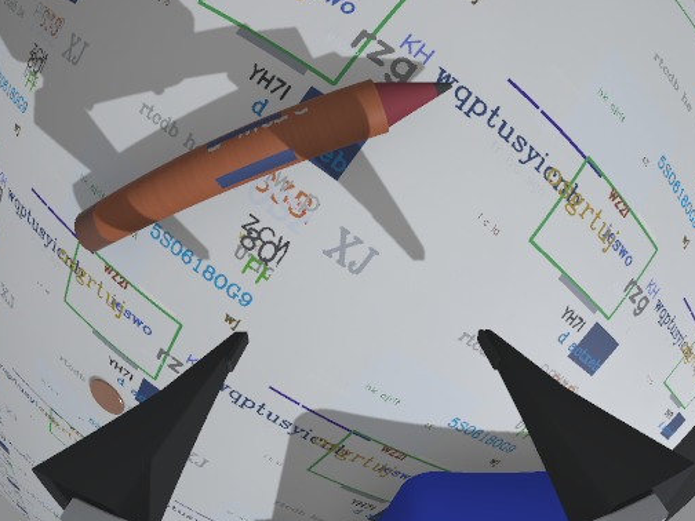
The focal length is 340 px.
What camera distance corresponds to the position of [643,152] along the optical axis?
0.10 metres

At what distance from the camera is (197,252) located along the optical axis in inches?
4.80

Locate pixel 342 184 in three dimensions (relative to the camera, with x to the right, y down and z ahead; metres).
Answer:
(-0.002, -0.025, 0.112)

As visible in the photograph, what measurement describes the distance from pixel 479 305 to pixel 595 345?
70mm

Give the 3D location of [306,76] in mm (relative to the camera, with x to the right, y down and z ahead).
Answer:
(-14, -60, 101)

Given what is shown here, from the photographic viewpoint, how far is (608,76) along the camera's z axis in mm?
93

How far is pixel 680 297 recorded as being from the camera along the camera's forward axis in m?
0.12

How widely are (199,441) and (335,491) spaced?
0.258 ft

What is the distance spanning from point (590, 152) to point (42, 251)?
9.95 inches

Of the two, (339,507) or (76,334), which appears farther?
(339,507)

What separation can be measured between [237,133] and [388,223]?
0.06 meters

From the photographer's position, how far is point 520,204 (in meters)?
0.11

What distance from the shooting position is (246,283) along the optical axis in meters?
0.12

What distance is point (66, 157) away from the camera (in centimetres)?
11.2

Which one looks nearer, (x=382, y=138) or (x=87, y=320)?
(x=382, y=138)

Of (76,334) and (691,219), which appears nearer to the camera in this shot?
(691,219)

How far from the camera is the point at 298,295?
4.93 inches
